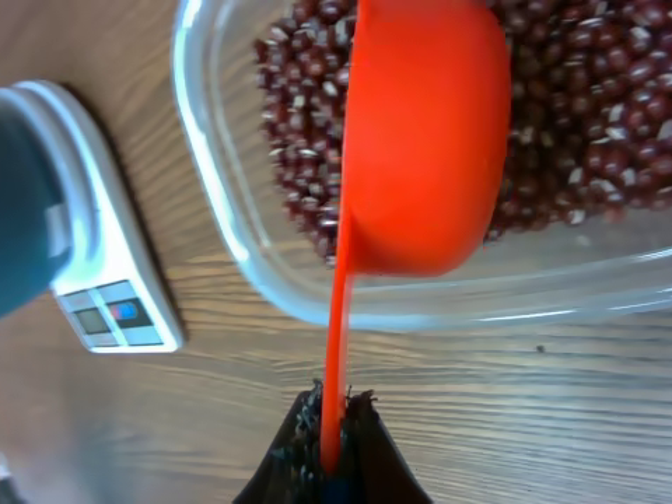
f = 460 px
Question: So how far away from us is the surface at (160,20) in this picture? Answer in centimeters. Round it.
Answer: Somewhere near 26 centimeters.

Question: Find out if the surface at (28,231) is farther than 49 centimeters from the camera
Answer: no

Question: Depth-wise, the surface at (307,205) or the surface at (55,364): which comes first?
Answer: The nearer one is the surface at (307,205).

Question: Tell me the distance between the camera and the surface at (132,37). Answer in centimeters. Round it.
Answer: Close to 28 centimeters.

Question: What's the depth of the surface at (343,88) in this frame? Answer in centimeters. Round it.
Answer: Looks like 14 centimeters.

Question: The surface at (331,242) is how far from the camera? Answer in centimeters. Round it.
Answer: The surface at (331,242) sits about 16 centimeters away.

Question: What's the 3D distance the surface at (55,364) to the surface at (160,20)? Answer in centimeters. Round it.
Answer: Around 46 centimeters.

